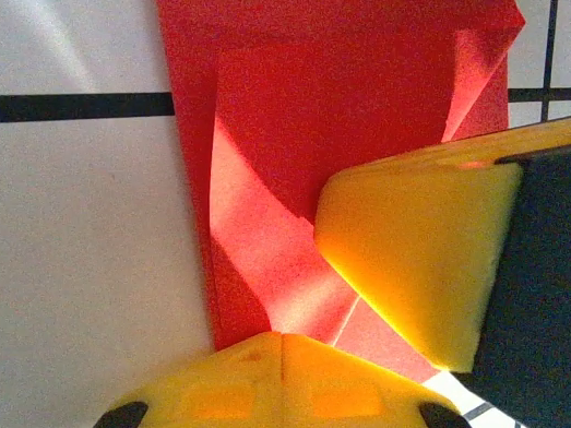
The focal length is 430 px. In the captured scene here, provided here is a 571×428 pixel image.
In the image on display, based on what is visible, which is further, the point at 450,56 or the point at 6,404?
the point at 450,56

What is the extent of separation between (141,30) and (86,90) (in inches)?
0.53

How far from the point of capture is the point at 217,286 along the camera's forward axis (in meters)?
0.084

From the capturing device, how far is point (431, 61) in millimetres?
100

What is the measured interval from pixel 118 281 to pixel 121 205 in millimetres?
13

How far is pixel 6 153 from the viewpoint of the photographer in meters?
0.062

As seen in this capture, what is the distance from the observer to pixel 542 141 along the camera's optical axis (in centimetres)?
6.9

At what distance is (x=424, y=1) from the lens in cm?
9.9

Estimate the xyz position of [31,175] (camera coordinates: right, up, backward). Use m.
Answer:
(-0.039, 0.006, -0.064)

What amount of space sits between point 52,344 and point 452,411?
64mm

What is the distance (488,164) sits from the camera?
6.3 cm

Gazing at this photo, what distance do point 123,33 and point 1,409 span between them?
6.4 cm

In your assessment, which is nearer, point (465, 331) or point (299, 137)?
point (465, 331)

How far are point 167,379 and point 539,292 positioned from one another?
0.058 m

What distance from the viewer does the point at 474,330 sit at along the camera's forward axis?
66 millimetres

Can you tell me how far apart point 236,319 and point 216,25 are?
56 millimetres

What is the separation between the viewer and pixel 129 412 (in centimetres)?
6.2

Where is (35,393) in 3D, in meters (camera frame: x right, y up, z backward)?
(-0.042, -0.030, -0.071)

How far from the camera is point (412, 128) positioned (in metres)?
0.101

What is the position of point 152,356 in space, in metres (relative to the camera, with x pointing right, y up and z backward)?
(-0.025, -0.027, -0.081)

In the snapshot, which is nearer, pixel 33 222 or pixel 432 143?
pixel 33 222
